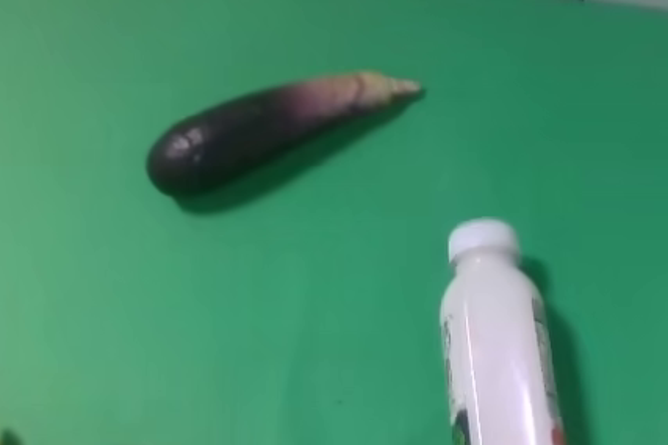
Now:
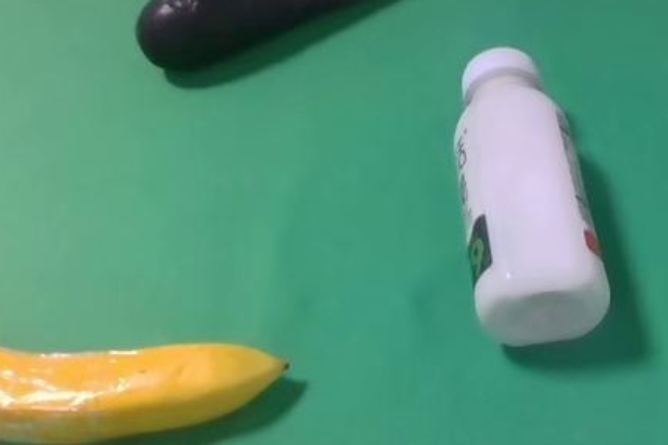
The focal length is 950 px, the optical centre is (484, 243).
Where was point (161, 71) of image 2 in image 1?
[169, 198]
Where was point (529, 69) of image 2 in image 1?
[510, 244]
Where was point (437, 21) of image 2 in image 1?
[424, 147]
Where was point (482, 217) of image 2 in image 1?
[464, 411]
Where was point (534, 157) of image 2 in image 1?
[510, 350]
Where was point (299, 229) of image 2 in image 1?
[303, 377]
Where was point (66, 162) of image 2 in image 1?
[90, 293]
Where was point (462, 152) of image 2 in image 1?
[447, 334]
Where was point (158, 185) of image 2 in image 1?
[175, 323]
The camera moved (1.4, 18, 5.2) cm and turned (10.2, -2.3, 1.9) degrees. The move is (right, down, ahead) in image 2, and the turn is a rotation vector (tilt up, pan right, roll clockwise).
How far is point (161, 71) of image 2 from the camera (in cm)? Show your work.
In image 1: (169, 198)
Lens distortion: small
With the camera's turn undone = (169, 198) rotated by (-10.2, 2.3, -1.9) degrees = (210, 377)
Shift in y = 377 − 71 = 306 px
Pixels from centre = 377 − 243 = 134 px
Depth = (focal length × move down − pixels from centre × move ahead) ÷ shift = (950 × 18 − 134 × 5.2) ÷ 306 = (17100 − 696.8) ÷ 306 = 16403.2 ÷ 306 = 53.6 cm
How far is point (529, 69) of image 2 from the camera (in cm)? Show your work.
In image 1: (510, 244)
Lens distortion: small
With the camera's turn undone = (510, 244) rotated by (-10.2, 2.3, -1.9) degrees = (552, 414)
Shift in y = 414 − 69 = 345 px
Pixels from centre = 414 − 243 = 171 px
Depth = (focal length × move down − pixels from centre × move ahead) ÷ shift = (950 × 18 − 171 × 5.2) ÷ 345 = (17100 − 889.2) ÷ 345 = 16210.8 ÷ 345 = 47.0 cm
